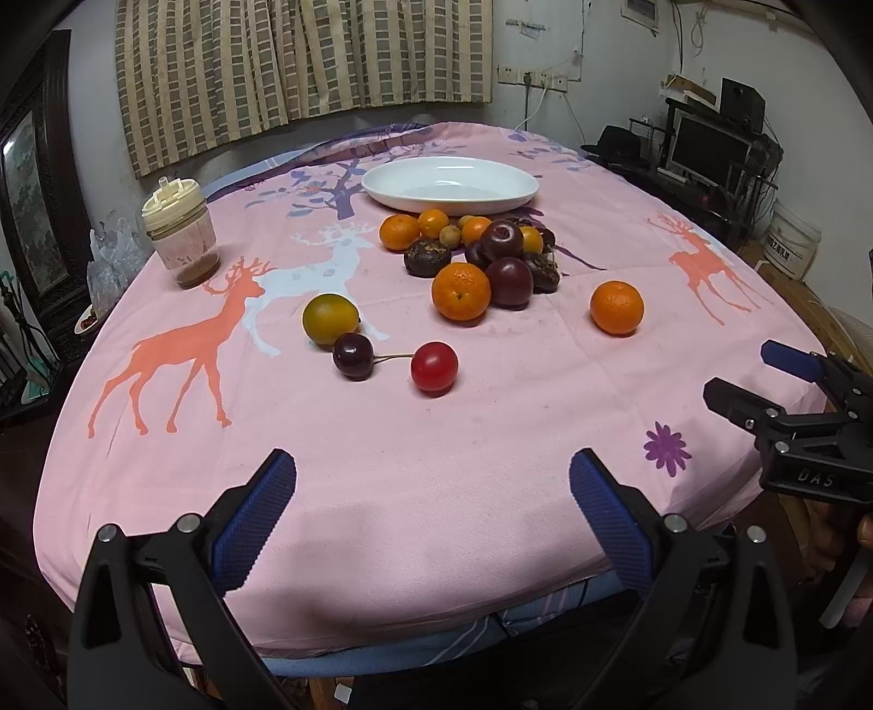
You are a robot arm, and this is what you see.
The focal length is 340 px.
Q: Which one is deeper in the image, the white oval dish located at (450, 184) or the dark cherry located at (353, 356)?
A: The white oval dish
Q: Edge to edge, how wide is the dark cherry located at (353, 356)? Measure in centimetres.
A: 2.9 centimetres
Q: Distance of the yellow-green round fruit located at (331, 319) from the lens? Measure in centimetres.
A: 22.7 centimetres
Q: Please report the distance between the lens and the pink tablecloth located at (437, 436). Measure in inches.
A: 7.3 inches
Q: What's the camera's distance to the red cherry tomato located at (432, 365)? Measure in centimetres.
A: 19.8 centimetres
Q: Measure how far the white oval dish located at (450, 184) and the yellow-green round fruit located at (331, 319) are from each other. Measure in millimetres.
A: 375 millimetres
